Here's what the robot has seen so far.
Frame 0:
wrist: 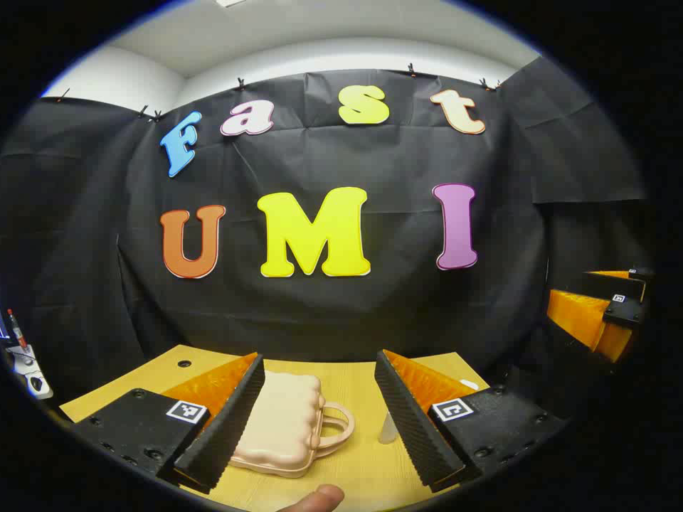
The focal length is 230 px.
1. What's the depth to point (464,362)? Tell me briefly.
Estimated at 0.574 meters.
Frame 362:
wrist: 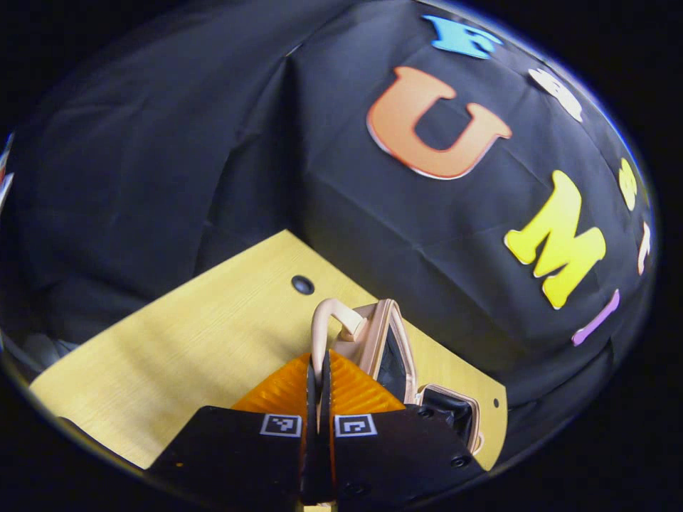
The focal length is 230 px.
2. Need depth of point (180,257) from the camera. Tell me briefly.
It's about 0.498 meters away.
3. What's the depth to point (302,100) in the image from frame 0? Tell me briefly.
The camera is 0.633 meters from point (302,100) in the image from frame 0.
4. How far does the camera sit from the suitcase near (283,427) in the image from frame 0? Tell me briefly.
The camera is 0.232 meters from the suitcase near (283,427) in the image from frame 0.
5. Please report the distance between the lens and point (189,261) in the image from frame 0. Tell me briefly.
Maybe 0.653 meters.
